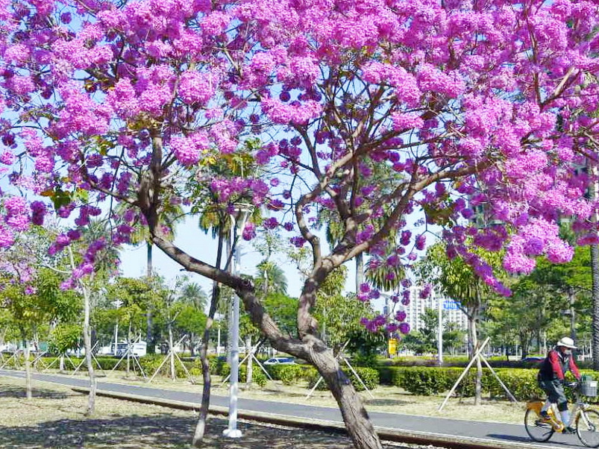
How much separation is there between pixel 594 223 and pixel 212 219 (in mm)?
6886

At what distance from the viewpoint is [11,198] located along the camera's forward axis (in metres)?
7.89

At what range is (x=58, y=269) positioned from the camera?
21.0 metres

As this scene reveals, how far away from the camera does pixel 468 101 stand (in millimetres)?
8010

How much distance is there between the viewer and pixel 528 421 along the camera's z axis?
16.1 meters

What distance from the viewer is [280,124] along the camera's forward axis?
28.9ft

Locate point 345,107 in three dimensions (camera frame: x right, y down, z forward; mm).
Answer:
(603, -1544, 10013)

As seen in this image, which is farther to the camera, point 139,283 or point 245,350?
point 139,283

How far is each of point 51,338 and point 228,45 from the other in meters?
30.5

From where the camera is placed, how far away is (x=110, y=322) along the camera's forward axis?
203 ft

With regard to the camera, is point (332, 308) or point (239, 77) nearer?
point (239, 77)

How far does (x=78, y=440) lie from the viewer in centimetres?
1464

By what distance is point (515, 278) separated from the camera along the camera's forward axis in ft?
161

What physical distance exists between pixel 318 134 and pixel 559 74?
3.45 m

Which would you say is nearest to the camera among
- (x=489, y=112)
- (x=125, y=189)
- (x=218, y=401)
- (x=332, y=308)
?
(x=489, y=112)

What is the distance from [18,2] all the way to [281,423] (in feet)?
37.6

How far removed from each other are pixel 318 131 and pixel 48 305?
17039 mm

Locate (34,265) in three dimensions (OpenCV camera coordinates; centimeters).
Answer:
(-804, 123, 2390)

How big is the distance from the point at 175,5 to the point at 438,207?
15.7 feet

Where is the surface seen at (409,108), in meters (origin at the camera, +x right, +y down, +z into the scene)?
(1.27, -1.34, 8.74)

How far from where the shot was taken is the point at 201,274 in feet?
30.7

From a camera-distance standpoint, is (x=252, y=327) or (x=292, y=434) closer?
(x=292, y=434)

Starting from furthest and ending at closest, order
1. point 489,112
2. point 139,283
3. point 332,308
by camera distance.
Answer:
point 139,283 → point 332,308 → point 489,112
